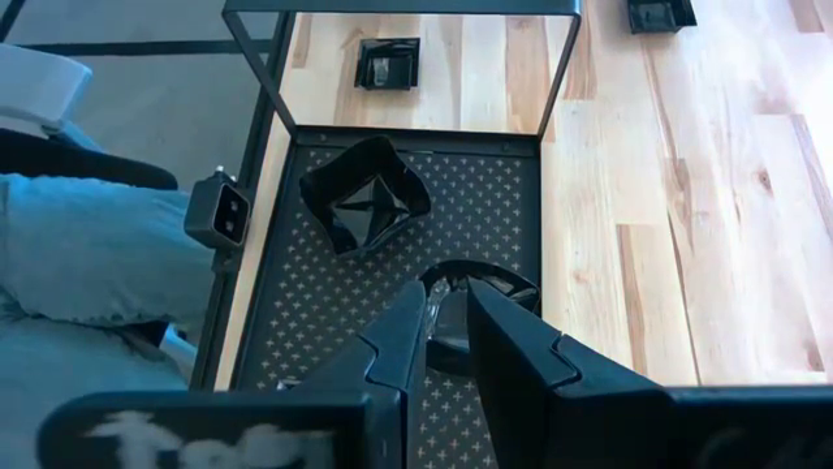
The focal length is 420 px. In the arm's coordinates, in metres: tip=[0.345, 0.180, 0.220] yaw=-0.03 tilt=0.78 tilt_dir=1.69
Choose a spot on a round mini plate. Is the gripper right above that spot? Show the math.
Round mini plate: at (447, 278)
Where the gripper would land: (475, 377)
Offset right in the picture ~ -0.017 m
Offset up in the picture ~ 0.070 m
Picture right, in the arm's axes = (cos(yaw), sin(yaw)) = (cos(-0.03), sin(-0.03)) = (1.000, -0.030)
Picture up, in the arm's axes = (-sin(yaw), cos(yaw)) = (0.030, 1.000)
Move = offset right * picture right + offset up * picture up = -0.017 * (1.000, -0.030) + 0.070 * (0.030, 1.000) = (-0.015, 0.071) m
New position = tip + move = (0.345, 0.180) + (-0.015, 0.071) = (0.330, 0.251) m
Distance to move = sqrt((-0.015)**2 + 0.071**2) = 0.073 m
Lined up (within 0.02 m)? 0.073 >= 0.02, so no
